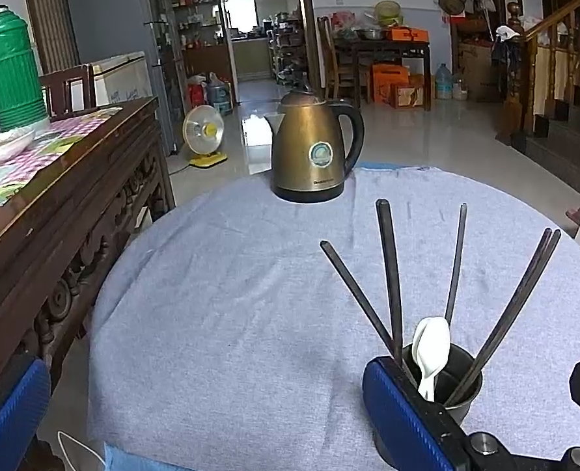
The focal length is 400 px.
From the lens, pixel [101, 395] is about 40.8 centimetres away.
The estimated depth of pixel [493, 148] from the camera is 294.9 centimetres.
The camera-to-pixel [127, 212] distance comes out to 78.4 centimetres.
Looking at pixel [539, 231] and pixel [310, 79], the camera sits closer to pixel [539, 231].
